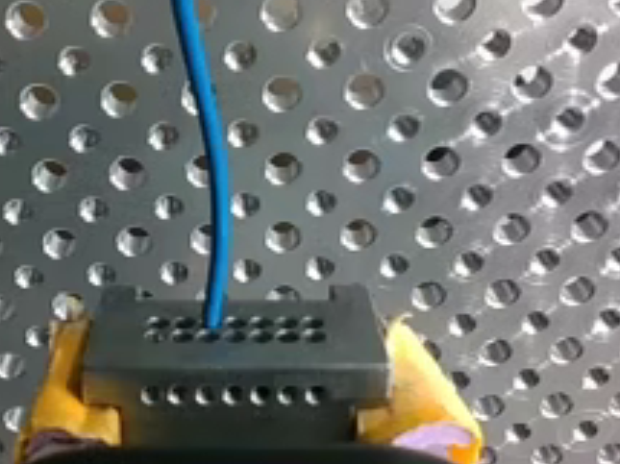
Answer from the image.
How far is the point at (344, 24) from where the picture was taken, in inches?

8.1

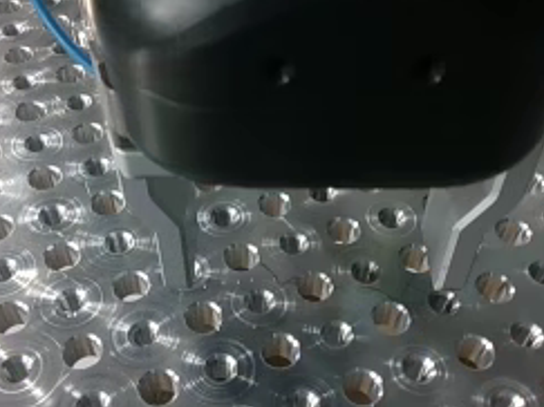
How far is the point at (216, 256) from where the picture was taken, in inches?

6.8

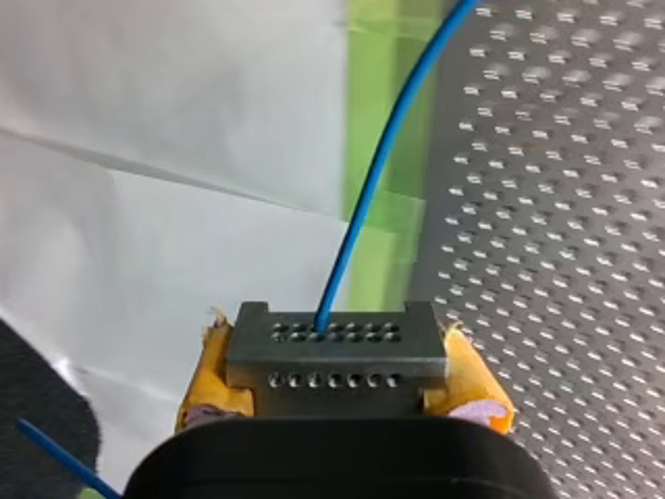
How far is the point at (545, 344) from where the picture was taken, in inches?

16.0

